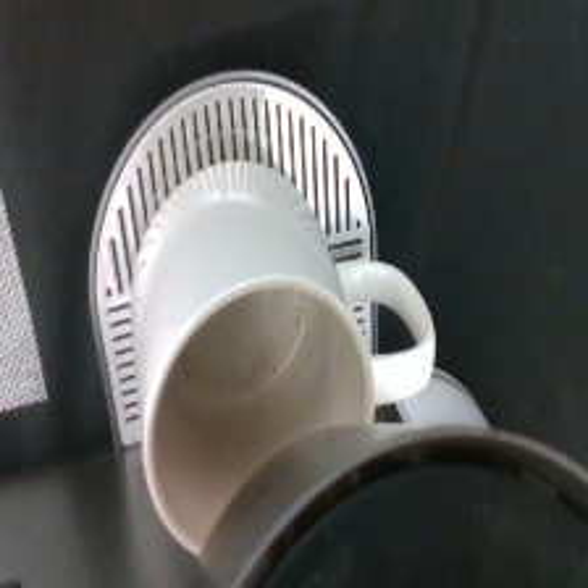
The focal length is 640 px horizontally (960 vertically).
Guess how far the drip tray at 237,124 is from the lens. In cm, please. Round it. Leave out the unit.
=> 31
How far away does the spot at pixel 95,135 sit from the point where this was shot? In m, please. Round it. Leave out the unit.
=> 0.32
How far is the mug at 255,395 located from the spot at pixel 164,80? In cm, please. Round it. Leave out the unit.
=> 12
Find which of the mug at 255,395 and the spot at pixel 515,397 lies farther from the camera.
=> spot at pixel 515,397
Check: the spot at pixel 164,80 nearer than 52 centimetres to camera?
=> Yes.
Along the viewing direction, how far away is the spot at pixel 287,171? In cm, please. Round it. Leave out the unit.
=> 32
